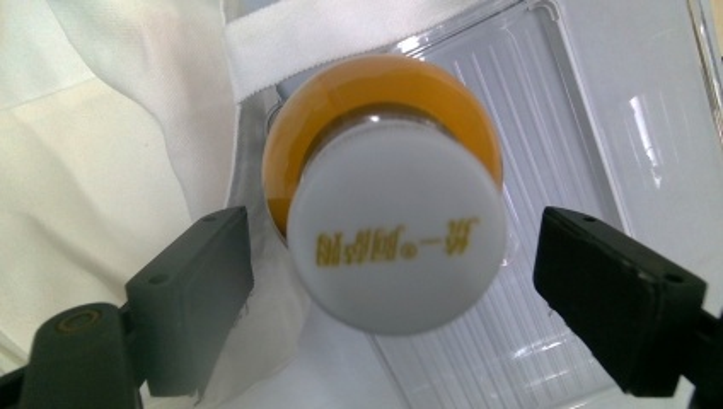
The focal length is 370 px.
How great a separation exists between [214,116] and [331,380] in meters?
0.193

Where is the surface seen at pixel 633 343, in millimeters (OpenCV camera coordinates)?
(51, 26, 69)

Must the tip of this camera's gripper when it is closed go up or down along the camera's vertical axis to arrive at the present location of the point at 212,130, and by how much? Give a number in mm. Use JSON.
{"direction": "up", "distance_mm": 37}

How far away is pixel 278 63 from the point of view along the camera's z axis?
0.119m

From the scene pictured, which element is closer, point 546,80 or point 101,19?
point 101,19

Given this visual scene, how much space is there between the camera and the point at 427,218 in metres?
0.058

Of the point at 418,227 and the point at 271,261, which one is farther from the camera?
the point at 271,261

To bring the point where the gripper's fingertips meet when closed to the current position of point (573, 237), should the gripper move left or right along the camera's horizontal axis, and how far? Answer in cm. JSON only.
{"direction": "right", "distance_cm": 4.0}

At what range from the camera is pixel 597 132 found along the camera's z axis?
214 mm

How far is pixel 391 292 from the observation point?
74 millimetres

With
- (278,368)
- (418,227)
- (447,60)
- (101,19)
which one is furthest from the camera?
(447,60)

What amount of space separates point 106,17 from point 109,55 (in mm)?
14

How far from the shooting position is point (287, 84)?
0.419 feet

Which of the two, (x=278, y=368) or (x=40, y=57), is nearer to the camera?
(x=278, y=368)

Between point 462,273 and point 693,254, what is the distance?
9.68 inches

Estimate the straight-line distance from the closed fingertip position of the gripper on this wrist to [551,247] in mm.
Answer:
44

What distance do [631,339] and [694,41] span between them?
0.223 meters

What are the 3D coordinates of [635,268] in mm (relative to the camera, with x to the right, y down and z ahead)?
(51, 12, 69)

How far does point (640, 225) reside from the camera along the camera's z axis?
0.742ft

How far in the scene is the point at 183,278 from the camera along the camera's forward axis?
0.067 metres

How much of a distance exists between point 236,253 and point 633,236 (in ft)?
0.795

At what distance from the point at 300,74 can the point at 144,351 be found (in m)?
0.092

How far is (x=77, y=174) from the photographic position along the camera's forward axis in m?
0.219

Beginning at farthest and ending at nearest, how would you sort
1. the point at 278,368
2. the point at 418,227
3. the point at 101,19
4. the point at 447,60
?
1. the point at 447,60
2. the point at 278,368
3. the point at 101,19
4. the point at 418,227

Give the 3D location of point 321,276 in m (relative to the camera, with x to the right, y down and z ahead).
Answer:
(-0.008, 0.014, 0.073)

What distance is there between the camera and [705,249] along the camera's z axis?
230mm

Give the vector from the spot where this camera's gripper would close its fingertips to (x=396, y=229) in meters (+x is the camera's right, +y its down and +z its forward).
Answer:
(-0.003, -0.003, -0.054)
